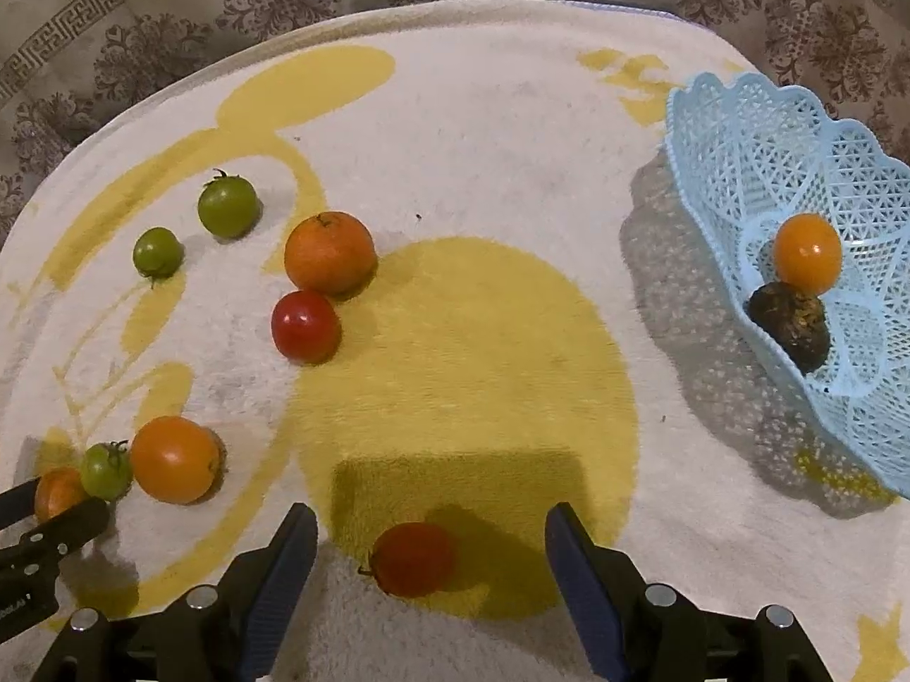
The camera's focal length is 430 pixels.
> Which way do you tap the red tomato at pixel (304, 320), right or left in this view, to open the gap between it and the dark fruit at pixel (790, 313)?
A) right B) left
B) left
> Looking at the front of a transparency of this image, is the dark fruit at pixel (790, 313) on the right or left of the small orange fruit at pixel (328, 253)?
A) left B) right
B) right
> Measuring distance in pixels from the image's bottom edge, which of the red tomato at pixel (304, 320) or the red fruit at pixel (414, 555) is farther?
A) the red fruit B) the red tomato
B) the red tomato
